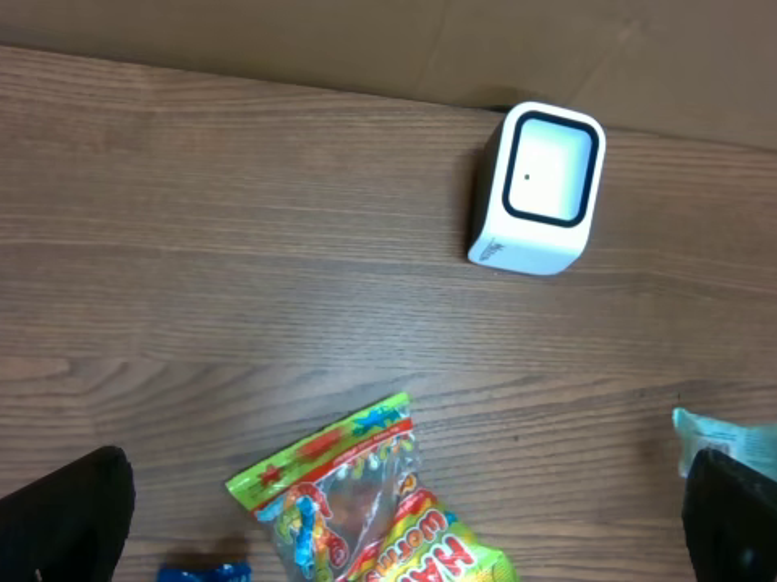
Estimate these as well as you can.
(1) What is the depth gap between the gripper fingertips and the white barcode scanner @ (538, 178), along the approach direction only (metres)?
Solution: 0.345
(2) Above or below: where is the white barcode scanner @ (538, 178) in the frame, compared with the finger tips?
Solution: above
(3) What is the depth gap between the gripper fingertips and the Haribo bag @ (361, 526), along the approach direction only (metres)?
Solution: 0.182
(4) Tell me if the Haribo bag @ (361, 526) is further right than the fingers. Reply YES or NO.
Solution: NO
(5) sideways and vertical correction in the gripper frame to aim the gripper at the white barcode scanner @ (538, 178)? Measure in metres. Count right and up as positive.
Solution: 0.108, -0.030
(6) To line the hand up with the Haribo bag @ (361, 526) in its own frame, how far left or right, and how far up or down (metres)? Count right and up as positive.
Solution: -0.027, -0.230
